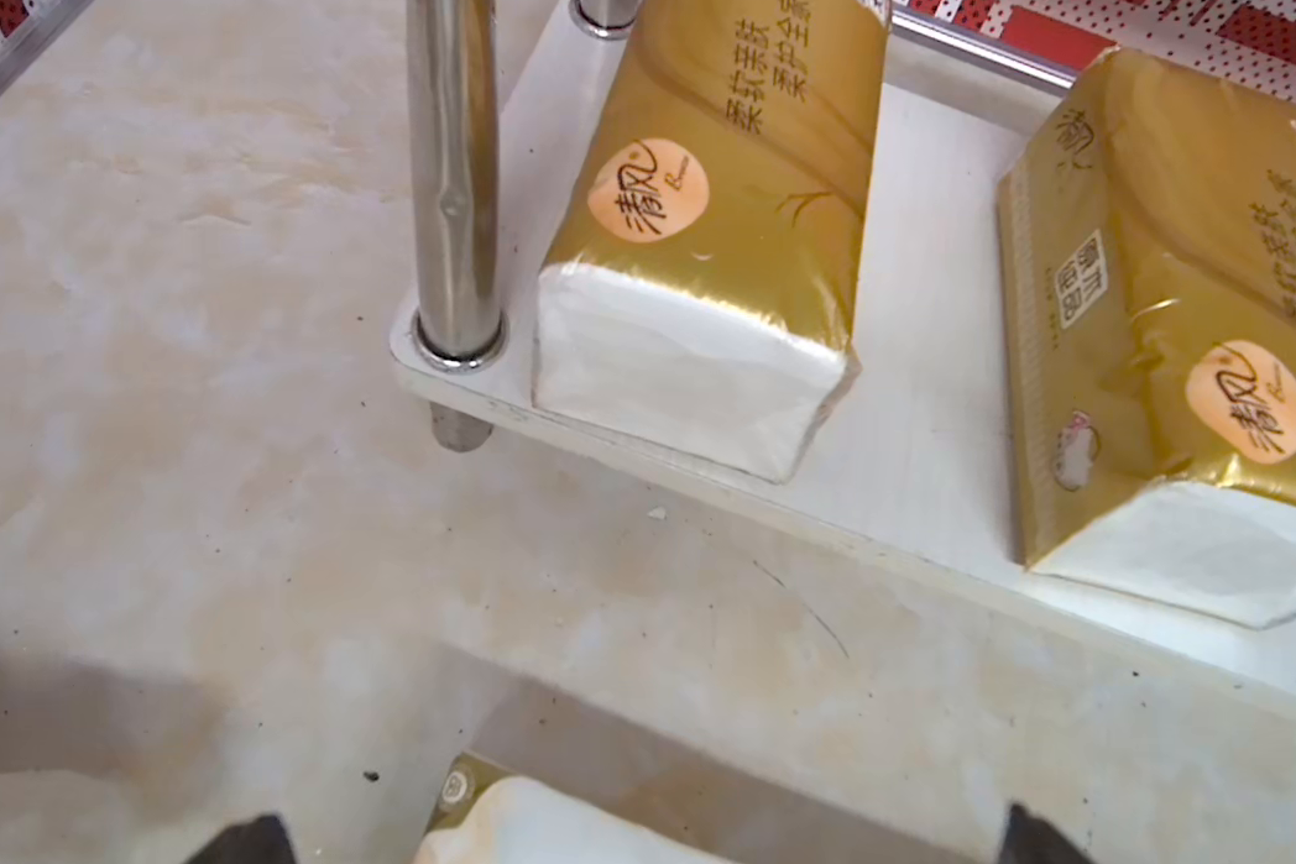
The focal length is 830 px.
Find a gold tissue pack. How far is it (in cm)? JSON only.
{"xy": [1224, 486], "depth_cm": 20.6}
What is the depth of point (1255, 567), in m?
0.23
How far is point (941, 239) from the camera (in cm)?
32.8
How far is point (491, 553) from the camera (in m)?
0.31
